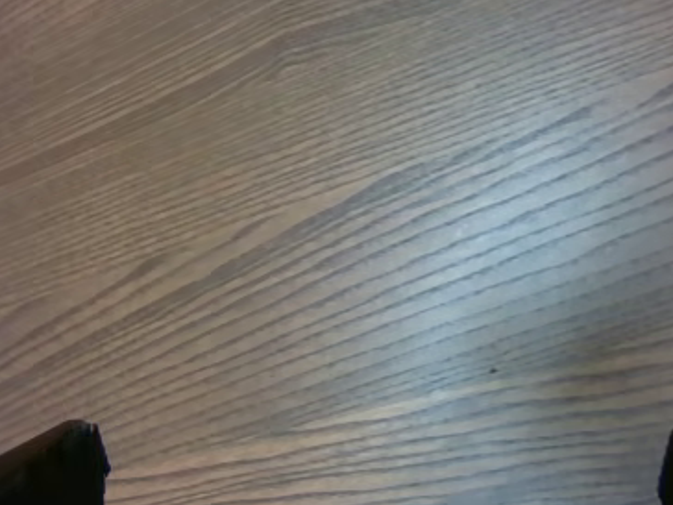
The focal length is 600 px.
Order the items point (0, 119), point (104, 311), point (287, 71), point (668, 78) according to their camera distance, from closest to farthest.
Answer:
1. point (668, 78)
2. point (287, 71)
3. point (104, 311)
4. point (0, 119)

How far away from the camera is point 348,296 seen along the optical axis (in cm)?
33.7

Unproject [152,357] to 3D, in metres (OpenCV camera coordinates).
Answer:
(-0.112, 0.064, 0.379)

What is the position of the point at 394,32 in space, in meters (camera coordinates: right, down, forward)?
(0.033, -0.124, 0.334)

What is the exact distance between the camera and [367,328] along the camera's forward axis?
1.091ft

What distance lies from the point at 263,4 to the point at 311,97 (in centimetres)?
6.8

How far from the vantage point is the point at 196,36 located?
1.240ft

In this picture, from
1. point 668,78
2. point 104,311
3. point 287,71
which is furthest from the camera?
point 104,311

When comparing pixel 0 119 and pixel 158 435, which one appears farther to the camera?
pixel 0 119

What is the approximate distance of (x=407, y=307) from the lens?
0.325 meters

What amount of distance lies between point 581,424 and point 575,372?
0.026 m

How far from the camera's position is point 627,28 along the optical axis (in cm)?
29.1

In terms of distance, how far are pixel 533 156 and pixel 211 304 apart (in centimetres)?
20.4

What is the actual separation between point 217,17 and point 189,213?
12.3cm

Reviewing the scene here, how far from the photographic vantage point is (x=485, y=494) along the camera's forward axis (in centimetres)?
30.7

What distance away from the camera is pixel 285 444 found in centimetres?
34.7

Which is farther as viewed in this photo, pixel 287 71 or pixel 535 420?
pixel 287 71

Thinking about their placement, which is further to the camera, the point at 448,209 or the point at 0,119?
the point at 0,119

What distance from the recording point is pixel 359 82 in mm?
340

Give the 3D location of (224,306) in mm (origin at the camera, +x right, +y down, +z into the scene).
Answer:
(-65, 32, 363)

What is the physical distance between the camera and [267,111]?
359 millimetres

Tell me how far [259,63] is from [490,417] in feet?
0.792

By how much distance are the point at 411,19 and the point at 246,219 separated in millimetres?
149
